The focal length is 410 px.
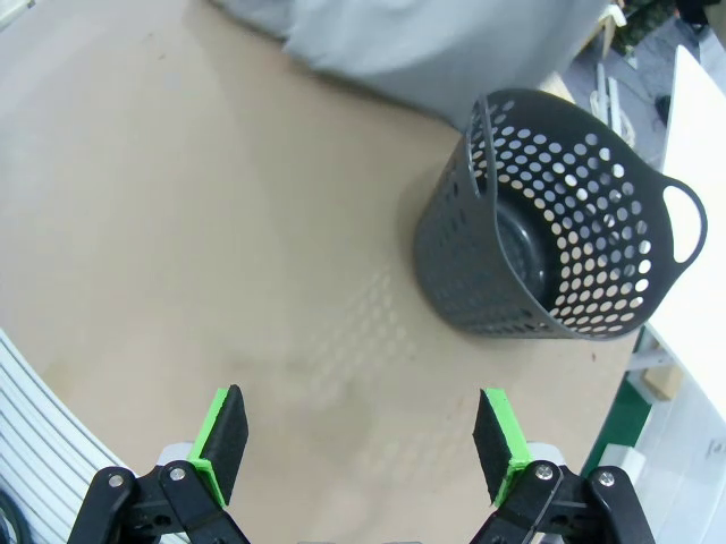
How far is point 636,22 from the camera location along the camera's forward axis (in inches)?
74.12

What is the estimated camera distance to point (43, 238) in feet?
1.263

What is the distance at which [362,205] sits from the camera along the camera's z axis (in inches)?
19.20

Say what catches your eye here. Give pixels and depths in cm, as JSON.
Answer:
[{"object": "black perforated plastic basket", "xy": [545, 238], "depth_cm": 51.0}]

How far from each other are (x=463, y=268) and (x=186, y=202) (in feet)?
1.031

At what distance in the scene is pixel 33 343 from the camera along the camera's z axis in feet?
1.171

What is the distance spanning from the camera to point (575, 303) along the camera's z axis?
0.453 m

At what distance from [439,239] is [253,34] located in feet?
1.391

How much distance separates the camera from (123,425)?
0.367 metres

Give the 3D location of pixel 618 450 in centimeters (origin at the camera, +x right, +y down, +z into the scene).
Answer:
(97.6, 63.8, 126.8)

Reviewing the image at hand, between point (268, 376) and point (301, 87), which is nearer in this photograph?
point (268, 376)

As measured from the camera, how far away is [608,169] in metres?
0.382

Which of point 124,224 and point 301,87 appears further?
point 301,87

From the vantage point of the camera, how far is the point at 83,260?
0.394 m

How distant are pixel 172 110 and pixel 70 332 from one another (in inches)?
11.87

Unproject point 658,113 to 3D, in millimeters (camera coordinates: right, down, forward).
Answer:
(2111, -1214, 2219)

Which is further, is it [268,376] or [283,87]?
[283,87]

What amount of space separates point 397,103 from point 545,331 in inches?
14.90
